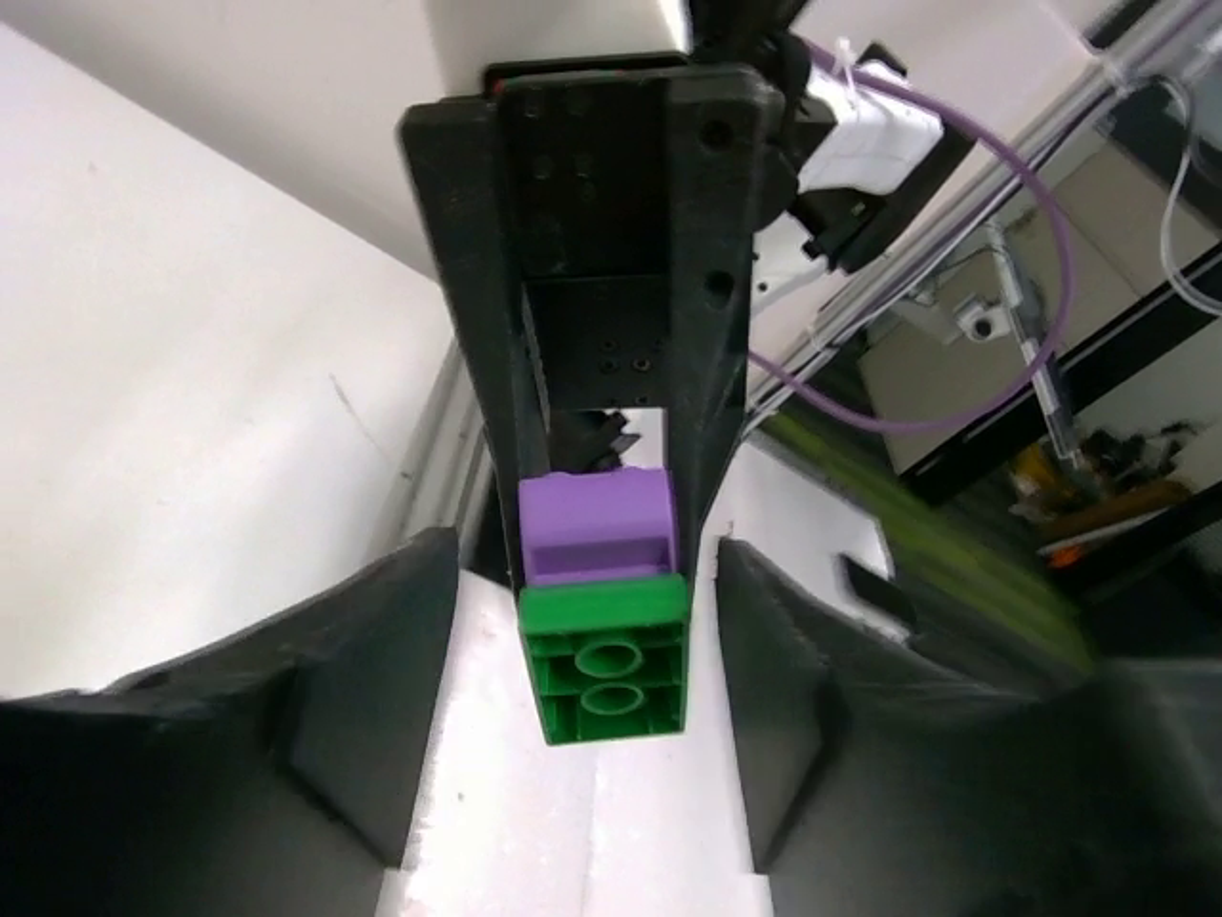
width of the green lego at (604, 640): 35mm
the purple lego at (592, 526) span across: 32mm
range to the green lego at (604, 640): 157mm
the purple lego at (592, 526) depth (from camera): 159mm
